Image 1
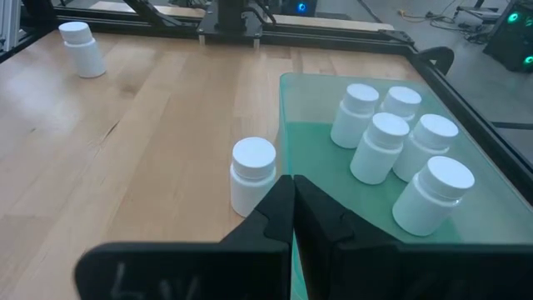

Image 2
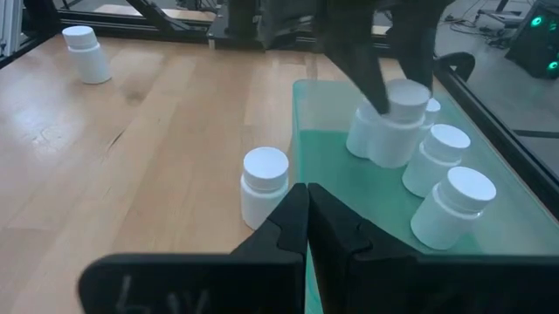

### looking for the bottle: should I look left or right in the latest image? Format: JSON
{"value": "right"}

